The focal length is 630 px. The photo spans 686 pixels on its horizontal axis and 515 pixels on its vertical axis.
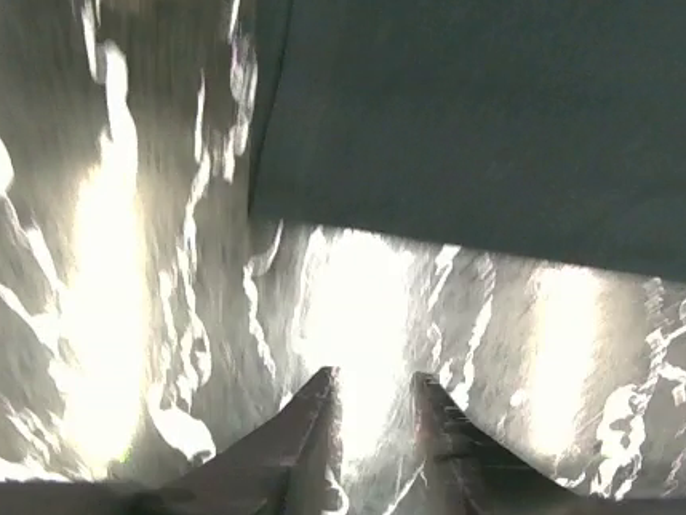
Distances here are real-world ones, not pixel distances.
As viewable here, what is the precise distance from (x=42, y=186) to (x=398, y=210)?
141 millimetres

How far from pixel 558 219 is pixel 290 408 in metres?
0.205

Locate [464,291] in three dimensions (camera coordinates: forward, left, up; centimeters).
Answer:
(28.1, -5.5, -1.6)

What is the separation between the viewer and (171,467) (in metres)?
0.277

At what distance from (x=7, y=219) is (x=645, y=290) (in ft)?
0.924

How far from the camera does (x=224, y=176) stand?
257 millimetres

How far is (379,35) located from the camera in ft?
0.838

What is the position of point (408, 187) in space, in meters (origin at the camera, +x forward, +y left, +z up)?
(0.268, -0.028, 0.029)

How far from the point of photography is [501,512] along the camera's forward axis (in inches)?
2.58

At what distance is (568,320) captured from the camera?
291mm

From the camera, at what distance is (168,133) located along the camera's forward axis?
25.2 cm

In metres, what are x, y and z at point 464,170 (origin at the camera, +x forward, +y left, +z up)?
(0.270, -0.053, 0.037)

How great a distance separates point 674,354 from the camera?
0.993 feet

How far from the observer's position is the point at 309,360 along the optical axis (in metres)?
0.277

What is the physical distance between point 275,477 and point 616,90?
9.96 inches

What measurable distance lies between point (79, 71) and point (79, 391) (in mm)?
128

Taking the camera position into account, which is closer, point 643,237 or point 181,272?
point 181,272

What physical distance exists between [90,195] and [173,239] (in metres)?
0.035

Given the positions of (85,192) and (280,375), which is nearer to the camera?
(85,192)

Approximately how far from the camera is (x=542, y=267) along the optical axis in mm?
284

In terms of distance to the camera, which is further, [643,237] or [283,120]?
[643,237]
